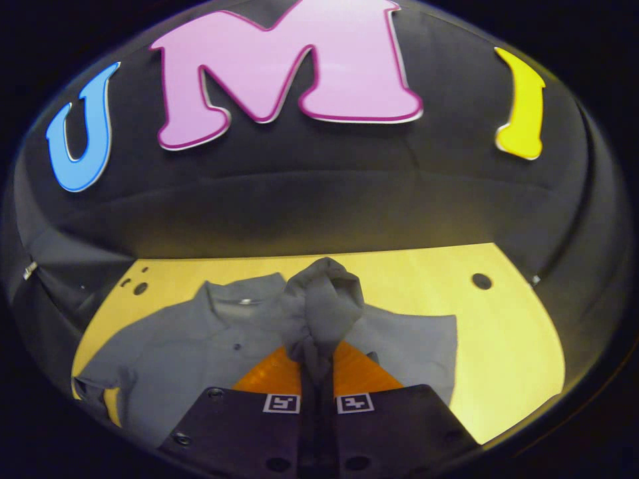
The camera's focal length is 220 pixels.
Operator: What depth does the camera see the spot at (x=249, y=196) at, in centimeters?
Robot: 33.0 centimeters.
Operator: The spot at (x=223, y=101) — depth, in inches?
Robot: 7.7 inches.
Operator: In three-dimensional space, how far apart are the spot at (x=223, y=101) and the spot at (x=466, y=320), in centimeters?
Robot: 53.8 centimeters.
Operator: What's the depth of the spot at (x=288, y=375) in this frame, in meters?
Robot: 0.088 meters.
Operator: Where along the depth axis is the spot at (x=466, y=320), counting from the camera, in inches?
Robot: 11.5 inches.
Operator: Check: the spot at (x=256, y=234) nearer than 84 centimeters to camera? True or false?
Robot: True.
